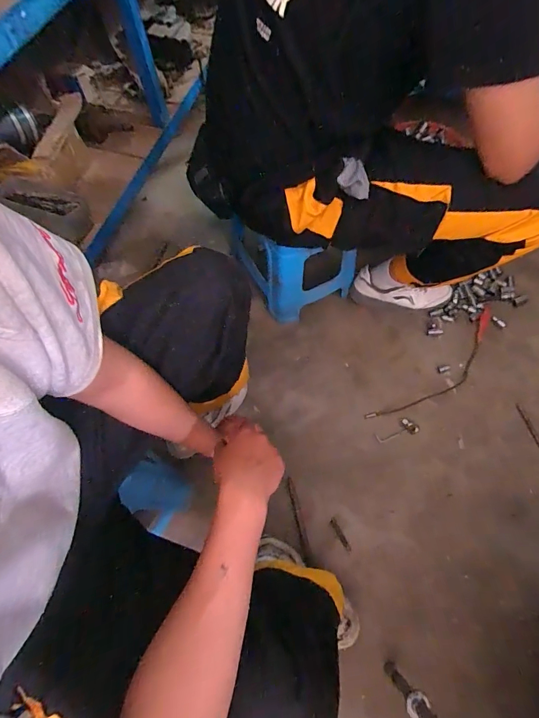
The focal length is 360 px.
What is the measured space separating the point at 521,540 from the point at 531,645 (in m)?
0.207

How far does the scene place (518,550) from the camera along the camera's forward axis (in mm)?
844

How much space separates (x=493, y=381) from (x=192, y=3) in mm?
1765

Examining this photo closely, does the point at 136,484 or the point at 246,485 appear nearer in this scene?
the point at 246,485

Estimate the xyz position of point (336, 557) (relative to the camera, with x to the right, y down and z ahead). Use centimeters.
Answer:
(15.7, 46.4, 84.8)

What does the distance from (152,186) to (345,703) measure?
5.172 feet

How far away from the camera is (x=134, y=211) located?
1347 mm

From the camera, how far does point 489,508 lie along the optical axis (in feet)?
2.970

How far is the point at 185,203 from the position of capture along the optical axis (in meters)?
1.325

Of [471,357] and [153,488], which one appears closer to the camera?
[153,488]

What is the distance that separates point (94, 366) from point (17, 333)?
120mm

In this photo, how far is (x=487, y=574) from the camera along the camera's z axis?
2.728 ft

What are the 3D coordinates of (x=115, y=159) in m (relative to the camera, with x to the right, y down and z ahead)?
(-0.502, -0.648, 1.179)

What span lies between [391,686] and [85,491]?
73.0 cm

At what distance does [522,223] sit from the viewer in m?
0.627

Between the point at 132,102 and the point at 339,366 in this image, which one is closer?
the point at 339,366

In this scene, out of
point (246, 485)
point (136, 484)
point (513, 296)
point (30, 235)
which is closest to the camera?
point (30, 235)

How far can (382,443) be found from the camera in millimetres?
935

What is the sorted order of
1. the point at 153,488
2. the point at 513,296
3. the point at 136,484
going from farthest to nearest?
1. the point at 513,296
2. the point at 153,488
3. the point at 136,484

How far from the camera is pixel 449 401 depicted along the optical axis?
3.202 ft

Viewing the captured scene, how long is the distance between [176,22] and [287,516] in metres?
1.640

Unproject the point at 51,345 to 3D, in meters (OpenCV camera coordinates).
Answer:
(-0.169, -0.011, 0.281)

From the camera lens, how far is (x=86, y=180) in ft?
3.793
